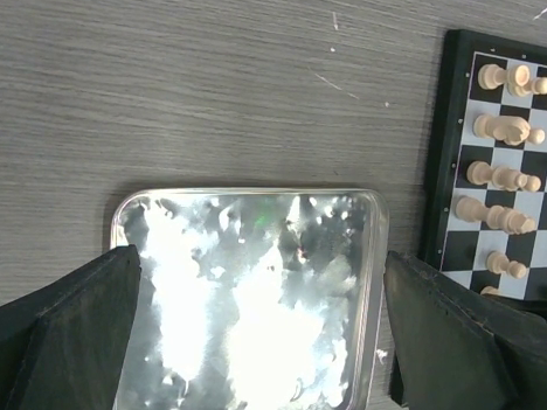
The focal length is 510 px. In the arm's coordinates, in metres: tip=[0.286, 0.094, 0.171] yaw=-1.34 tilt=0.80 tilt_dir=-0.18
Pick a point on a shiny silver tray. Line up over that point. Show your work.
Shiny silver tray: pixel (246, 375)
Where the gripper would land: (158, 188)
Gap right in the picture ≈ 0.055 m
Gap up in the picture ≈ -0.131 m
Picture right, in the arm's axes = (cos(yaw), sin(yaw)) = (cos(-1.34), sin(-1.34)) = (0.229, -0.973)
Picture up, in the arm's axes = (-sin(yaw), cos(yaw)) = (0.973, 0.229)
Move = gap right · picture right + gap up · picture up = 0.055 · (0.229, -0.973) + (-0.131) · (0.973, 0.229) = (-0.115, -0.084) m
Target = tip + move = (0.286, 0.094) + (-0.115, -0.084) = (0.171, 0.010) m
Distance to move = √((-0.115)² + (-0.084)²) = 0.142 m
Lined up before moving (within 0.02 m)? 0.142 ≥ 0.02, so no
